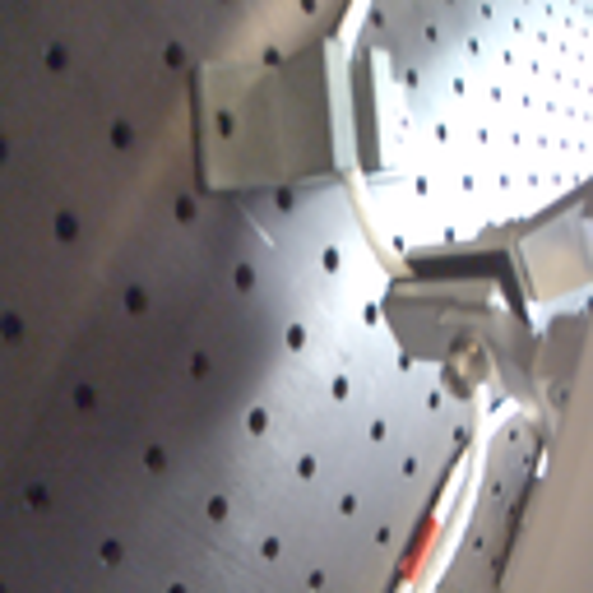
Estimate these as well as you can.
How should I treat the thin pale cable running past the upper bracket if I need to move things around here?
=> Move it gently and avoid pulling, pinching or sharply bending it.
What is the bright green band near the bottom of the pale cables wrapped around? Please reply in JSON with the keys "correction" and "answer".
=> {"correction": "The band is red, not green.", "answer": "It is on one of the pale cables."}
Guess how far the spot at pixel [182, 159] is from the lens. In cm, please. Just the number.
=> 13.8
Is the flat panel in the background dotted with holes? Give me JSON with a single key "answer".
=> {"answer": "yes"}
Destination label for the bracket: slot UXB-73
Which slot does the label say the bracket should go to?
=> The bracket should go to slot UXB-73.
